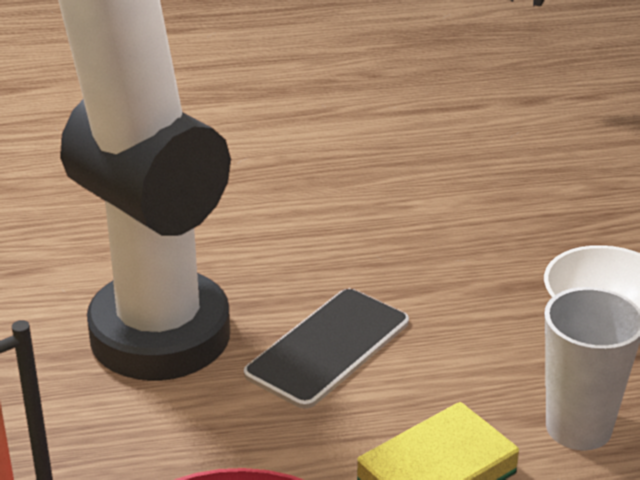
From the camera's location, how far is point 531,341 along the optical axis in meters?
1.188

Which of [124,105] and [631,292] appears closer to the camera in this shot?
[124,105]

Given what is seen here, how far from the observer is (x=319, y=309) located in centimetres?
121.1

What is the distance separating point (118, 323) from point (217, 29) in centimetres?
61.2

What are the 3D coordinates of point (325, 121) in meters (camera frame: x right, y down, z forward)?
(0.006, -0.127, 1.493)

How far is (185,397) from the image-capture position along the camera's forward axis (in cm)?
113.0

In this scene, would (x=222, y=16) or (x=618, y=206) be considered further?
(x=222, y=16)

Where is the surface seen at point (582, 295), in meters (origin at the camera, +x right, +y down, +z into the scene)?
(0.200, 0.042, 1.066)

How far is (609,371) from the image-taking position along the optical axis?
3.358 ft

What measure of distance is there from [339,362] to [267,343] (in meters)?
0.070

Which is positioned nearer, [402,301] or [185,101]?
[402,301]

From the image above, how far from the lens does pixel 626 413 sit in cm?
111.4

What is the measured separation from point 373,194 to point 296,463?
38.3 centimetres

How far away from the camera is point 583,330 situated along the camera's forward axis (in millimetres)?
1082

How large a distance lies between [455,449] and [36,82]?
74.7 centimetres

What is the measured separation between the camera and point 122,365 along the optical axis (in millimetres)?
1138

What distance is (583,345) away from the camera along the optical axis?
1009 millimetres

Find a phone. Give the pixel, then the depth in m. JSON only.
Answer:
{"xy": [326, 348], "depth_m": 1.168}
